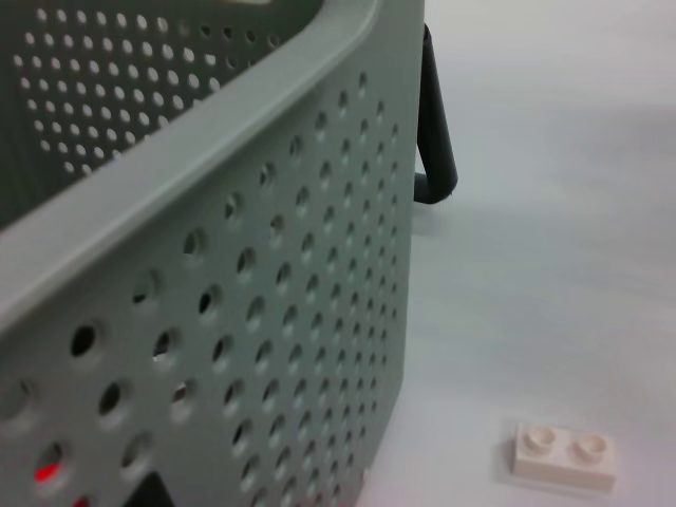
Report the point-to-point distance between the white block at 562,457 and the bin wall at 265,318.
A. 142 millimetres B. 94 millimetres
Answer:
A
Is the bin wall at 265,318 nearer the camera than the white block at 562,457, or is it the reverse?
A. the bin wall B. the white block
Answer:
A
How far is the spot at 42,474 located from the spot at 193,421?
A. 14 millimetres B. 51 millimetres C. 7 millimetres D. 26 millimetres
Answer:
D
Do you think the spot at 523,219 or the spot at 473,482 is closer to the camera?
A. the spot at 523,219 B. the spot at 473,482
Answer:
B
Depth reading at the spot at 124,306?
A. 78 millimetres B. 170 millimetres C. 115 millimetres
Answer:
A
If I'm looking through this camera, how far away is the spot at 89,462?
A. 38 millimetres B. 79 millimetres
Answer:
B
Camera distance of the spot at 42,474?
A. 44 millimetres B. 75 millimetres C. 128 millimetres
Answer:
B
